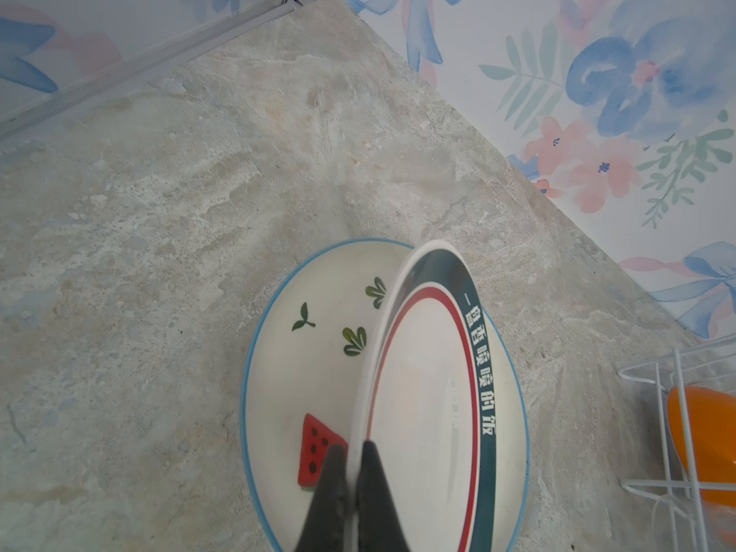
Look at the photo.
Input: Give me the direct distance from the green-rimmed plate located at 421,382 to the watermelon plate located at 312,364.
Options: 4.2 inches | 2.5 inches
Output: 2.5 inches
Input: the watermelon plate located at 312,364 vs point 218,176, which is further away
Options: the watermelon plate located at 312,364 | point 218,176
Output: point 218,176
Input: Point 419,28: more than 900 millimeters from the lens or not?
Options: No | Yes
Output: No
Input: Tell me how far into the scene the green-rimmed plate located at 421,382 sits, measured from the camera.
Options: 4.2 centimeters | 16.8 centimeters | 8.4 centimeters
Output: 16.8 centimeters
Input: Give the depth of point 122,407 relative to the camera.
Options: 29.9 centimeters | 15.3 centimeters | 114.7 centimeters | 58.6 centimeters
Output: 15.3 centimeters
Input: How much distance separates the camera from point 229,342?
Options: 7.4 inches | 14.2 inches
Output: 7.4 inches
